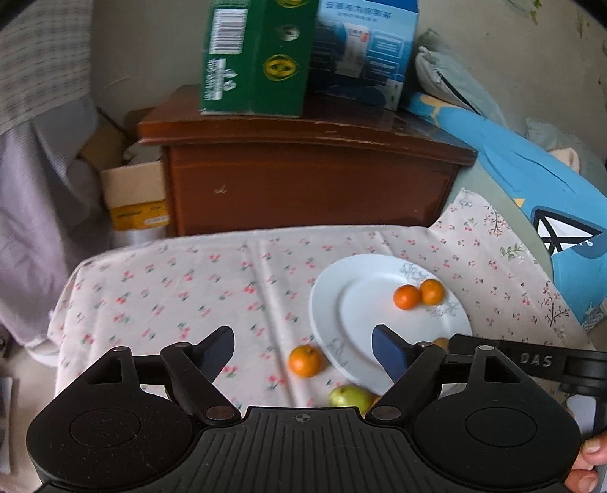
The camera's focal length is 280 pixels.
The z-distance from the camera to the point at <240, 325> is 28.4 centimetres.
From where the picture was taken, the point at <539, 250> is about 29.1 centimetres away.
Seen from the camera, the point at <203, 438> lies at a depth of 4.9 centimetres.
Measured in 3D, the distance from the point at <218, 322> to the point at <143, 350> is 8.6 centimetres.
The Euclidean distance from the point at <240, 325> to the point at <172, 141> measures 21.4 centimetres.
